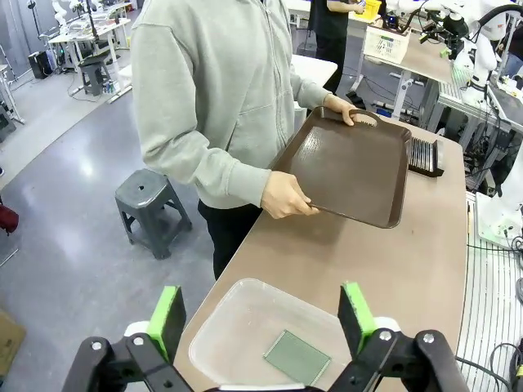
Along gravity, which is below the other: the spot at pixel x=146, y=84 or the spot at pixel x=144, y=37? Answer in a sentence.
The spot at pixel x=146, y=84 is lower.
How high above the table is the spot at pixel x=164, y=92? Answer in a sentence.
Its height is 37.8 cm.
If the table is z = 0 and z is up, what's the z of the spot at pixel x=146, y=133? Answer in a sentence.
It's 30.3 cm up.
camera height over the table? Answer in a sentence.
It's 62.1 cm up.
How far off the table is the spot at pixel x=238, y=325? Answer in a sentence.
Its height is 0.0 cm.
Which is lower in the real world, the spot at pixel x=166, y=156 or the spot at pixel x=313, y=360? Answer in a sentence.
The spot at pixel x=313, y=360 is lower.
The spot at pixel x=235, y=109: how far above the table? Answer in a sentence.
It's 29.7 cm up.
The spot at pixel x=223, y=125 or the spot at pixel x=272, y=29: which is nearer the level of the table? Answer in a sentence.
The spot at pixel x=223, y=125 is lower.
